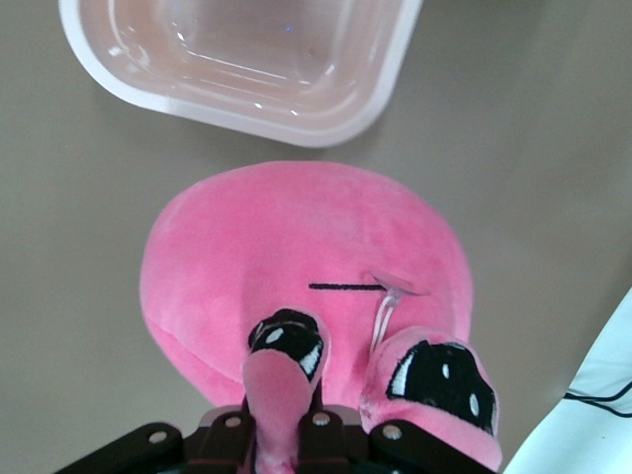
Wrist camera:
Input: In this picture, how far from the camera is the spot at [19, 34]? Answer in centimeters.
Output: 41.1 cm
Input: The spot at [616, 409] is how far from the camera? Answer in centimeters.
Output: 67.6 cm
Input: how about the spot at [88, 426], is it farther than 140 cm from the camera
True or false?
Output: false
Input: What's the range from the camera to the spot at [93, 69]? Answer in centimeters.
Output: 29.1 cm
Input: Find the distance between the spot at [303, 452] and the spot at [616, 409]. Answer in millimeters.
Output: 785 mm
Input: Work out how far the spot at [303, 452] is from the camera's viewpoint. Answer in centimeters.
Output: 10.0 cm
